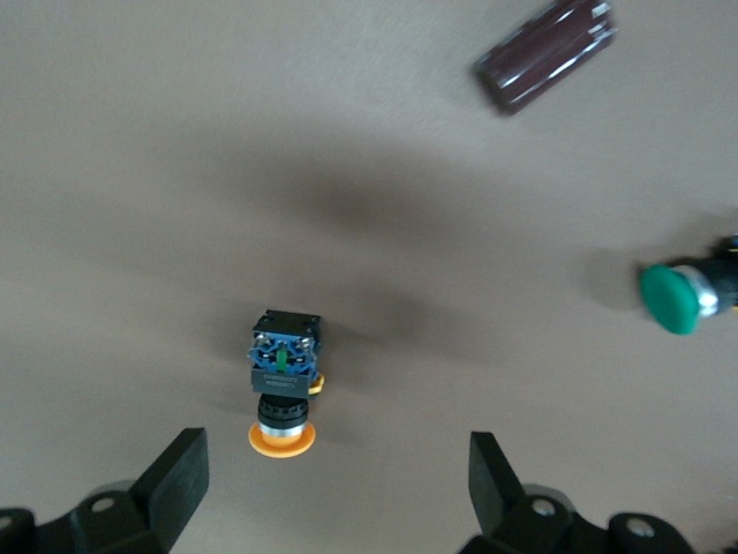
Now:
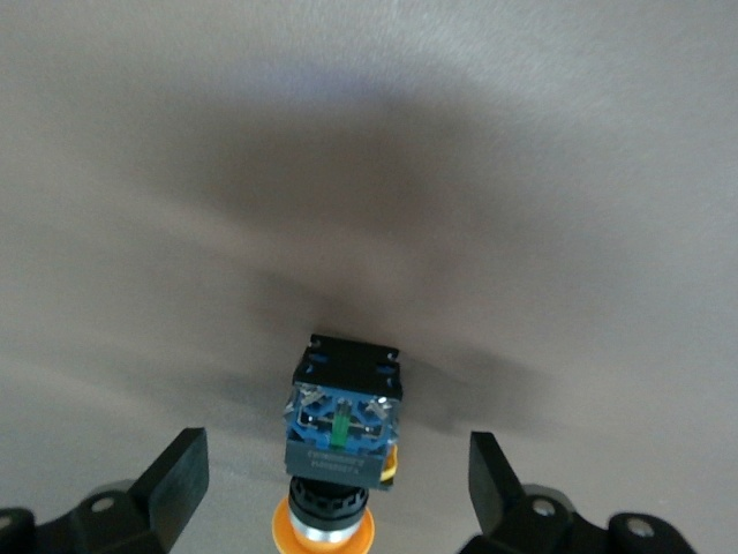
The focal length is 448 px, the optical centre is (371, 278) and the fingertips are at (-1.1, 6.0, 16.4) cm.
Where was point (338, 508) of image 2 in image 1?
[285, 413]
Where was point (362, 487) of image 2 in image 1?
[303, 399]
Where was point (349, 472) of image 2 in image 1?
[289, 387]
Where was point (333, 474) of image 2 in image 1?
[280, 390]
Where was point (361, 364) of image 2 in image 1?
[294, 322]
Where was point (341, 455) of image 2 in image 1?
[283, 376]
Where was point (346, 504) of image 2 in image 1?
[291, 411]
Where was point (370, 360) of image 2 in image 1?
[300, 320]
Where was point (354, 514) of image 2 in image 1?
[298, 417]
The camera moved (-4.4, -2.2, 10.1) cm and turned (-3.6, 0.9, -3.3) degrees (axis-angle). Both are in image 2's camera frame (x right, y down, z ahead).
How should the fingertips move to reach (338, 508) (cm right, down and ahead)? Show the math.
Match in image 1: (285, 413)
Lens distortion: small
Without the rotation = (285, 413) rotated by (3.6, -0.9, 3.3) degrees = (272, 378)
Shift in y = 378 − 508 = -130 px
Pixels from centre = 378 − 278 = 100 px
Depth = (focal length × move down − pixels from centre × move ahead) / shift = (448 × (-2.2) − 100 × 10.1) / (-130) = (-985.6 − 1010) / (-130) = -1995.6 / (-130) = 15.4 cm
Right of the camera = (x − centre x) × depth / focal length = (338 − 371) × 15.4 / 448 = -1.1 cm
Down from the camera = (y − centre y) × depth / focal length = (508 − 278) × 15.4 / 448 = 7.9 cm
From the fingertips = (right, down, depth) − fingertips = (-1.1, 7.9, 15.4) − (-1.1, 6.0, 16.4) = (0.0, 1.9, -1.0) cm
Between the fingers? no
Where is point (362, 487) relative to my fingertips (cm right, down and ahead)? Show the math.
Match in image 1: (303, 399)
Lens distortion: small
Without the rotation = (303, 399) rotated by (3.6, -0.9, 3.3) degrees = (291, 365)
Shift in y = 365 − 487 = -122 px
Pixels from centre = 365 − 278 = 87 px
Depth = (focal length × move down − pixels from centre × move ahead) / shift = (448 × (-2.2) − 87 × 10.1) / (-122) = (-985.6 − 878.7) / (-122) = -1864.3 / (-122) = 15.3 cm
Right of the camera = (x − centre x) × depth / focal length = (362 − 371) × 15.3 / 448 = -0.3 cm
Down from the camera = (y − centre y) × depth / focal length = (487 − 278) × 15.3 / 448 = 7.1 cm
From the fingertips = (right, down, depth) − fingertips = (-0.3, 7.1, 15.3) − (-1.1, 6.0, 16.4) = (0.8, 1.1, -1.1) cm
Between the fingers? maybe
